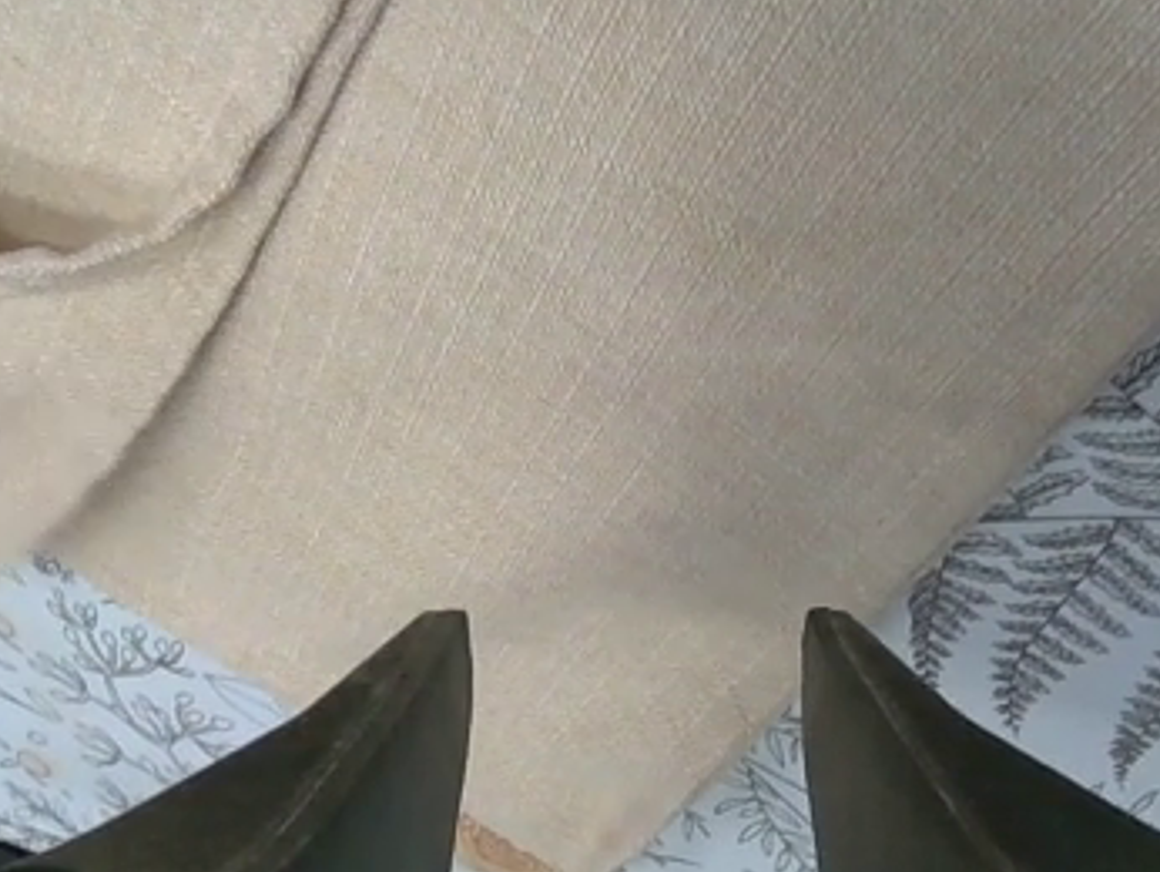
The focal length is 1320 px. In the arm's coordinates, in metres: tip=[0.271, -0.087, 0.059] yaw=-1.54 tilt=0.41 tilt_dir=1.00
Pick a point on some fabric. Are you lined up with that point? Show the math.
Fabric: at (343, 145)
Where the gripper would land: (755, 409)
Error right in the picture ≈ -0.061 m
Error up in the picture ≈ 0.031 m
Picture right, in the arm's axes = (cos(yaw), sin(yaw)) = (cos(-1.54), sin(-1.54)) = (0.031, -1.000)
Picture up, in the arm's axes = (-sin(yaw), cos(yaw)) = (1.000, 0.031)
Move = error right · picture right + error up · picture up = -0.061 · (0.031, -1.000) + 0.031 · (1.000, 0.031) = (0.029, 0.062) m
New position = tip + move = (0.271, -0.087) + (0.029, 0.062) = (0.300, -0.025) m
Distance to move = √(0.029² + 0.062²) = 0.068 m
Lined up (within 0.02 m)? 0.068 ≥ 0.02, so no
